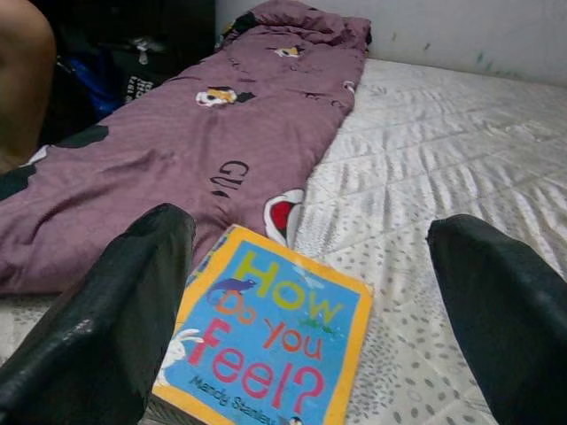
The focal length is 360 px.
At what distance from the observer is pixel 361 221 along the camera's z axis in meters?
0.49

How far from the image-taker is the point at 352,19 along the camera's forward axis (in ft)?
4.03

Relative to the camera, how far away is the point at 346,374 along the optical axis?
0.30 metres

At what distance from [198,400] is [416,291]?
0.25 metres

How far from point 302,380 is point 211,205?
0.658 feet

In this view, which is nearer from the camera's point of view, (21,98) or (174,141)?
(174,141)

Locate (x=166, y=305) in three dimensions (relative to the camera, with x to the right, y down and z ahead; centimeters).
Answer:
(-2.7, 2.2, 8.0)

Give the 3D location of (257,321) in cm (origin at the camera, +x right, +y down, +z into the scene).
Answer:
(-2.5, 9.8, 31.3)

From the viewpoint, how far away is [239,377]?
27.2cm

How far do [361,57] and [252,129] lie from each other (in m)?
0.72

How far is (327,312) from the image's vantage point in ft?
1.11

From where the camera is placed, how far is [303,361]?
0.29 m

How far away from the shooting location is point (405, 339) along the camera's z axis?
0.34m

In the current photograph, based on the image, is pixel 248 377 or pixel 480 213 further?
pixel 480 213

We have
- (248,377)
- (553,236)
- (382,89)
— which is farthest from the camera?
(382,89)

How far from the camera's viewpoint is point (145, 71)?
1.15 m

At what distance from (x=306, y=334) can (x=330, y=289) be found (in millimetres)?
59

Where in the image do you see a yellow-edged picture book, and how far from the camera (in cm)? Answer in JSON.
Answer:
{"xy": [271, 341], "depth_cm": 30.2}
